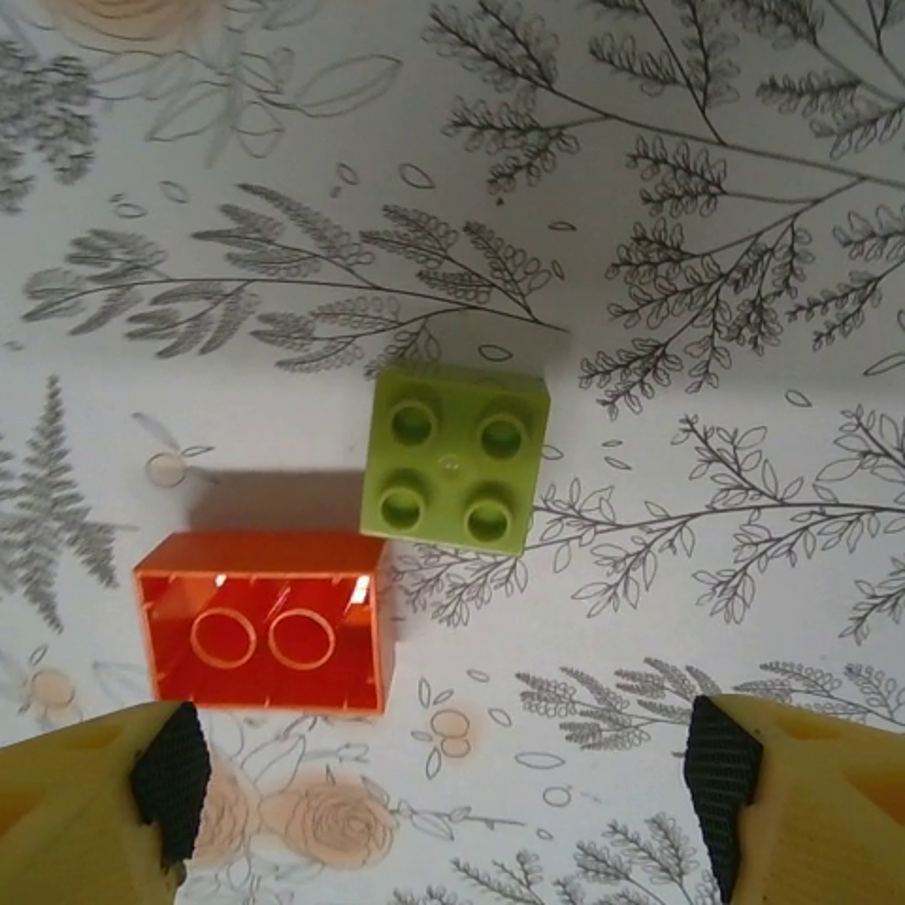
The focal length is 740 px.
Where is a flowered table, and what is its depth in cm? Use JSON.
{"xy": [809, 283], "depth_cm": 14.0}
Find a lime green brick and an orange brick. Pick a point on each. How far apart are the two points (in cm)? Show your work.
Lime green brick: pixel (462, 455), depth ≈ 13.4 cm
Orange brick: pixel (266, 619), depth ≈ 14.6 cm
Difference across the image ≈ 5.0 cm
Depth difference = 14.6 - 13.4 = 1.2 cm
Straight-line distance = √(difference across the image² + depth difference²) = √(5.0² + 1.2²) = 5.1 cm
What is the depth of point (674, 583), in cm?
15.9
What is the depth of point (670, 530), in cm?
15.6
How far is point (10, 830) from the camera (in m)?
0.06
